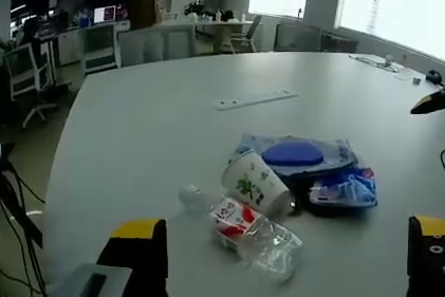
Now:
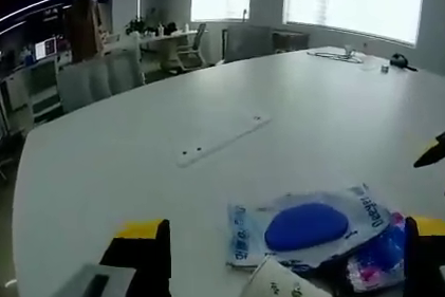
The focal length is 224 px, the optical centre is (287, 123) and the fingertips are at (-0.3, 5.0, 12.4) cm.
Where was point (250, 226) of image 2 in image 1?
[254, 146]
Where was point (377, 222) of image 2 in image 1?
[344, 160]
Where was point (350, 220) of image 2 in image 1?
[325, 156]
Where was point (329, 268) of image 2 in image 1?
[297, 181]
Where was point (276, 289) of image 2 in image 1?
[252, 166]
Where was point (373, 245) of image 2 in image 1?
[337, 177]
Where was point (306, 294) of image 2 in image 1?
[270, 177]
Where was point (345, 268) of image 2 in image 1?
[310, 188]
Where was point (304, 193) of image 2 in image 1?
[300, 137]
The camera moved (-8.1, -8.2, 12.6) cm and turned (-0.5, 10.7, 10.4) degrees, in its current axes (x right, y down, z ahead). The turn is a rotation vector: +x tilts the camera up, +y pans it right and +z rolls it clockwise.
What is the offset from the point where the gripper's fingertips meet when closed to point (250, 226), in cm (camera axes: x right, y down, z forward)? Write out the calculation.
Match in image 1: (254, 146)
Lens distortion: too large to triangulate
Estimated depth ≈ 28.1 cm
Right of the camera ≈ -5.1 cm
Down from the camera ≈ 14.1 cm
From the fingertips = (right, down, depth) - fingertips = (-5.1, 14.1, 28.1) - (-0.3, 5.0, 12.4) = (-4.8, 9.1, 15.7) cm
Between the fingers? no
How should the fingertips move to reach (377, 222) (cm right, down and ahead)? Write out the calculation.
Match in image 1: (344, 160)
Lens distortion: too large to triangulate
Estimated depth ≈ 25.2 cm
Right of the camera ≈ 11.7 cm
Down from the camera ≈ 12.8 cm
From the fingertips = (right, down, depth) - fingertips = (11.7, 12.8, 25.2) - (-0.3, 5.0, 12.4) = (12.0, 7.8, 12.8) cm
Between the fingers? no
